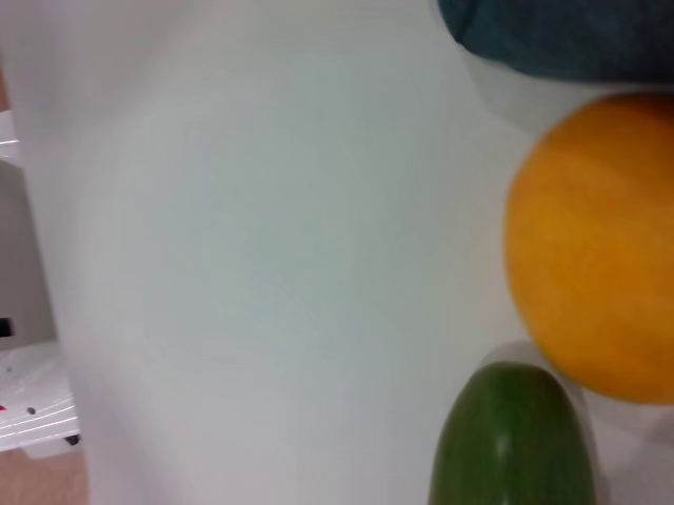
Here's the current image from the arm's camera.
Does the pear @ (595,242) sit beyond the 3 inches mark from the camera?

yep

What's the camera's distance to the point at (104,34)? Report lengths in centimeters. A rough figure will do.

Approximately 22 centimeters.

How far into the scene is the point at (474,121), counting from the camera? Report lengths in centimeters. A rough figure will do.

I'd estimate 21 centimeters.

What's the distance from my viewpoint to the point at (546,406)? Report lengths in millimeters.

About 171 millimeters from the camera.

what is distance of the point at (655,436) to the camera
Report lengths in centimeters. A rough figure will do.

Maybe 20 centimeters.

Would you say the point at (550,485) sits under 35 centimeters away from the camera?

yep

